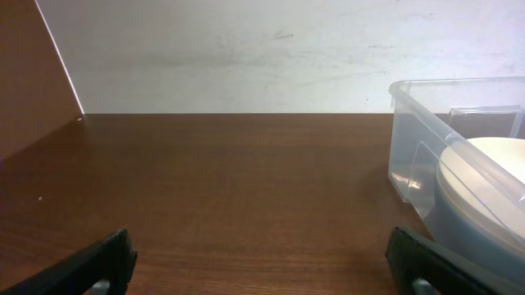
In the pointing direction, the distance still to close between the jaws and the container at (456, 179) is 14.8 cm.
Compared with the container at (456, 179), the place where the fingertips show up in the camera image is lower.
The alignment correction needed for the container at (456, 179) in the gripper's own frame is 18.9 cm right and 6.9 cm down.
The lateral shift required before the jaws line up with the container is 18.9 cm right.
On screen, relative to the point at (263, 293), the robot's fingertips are higher.
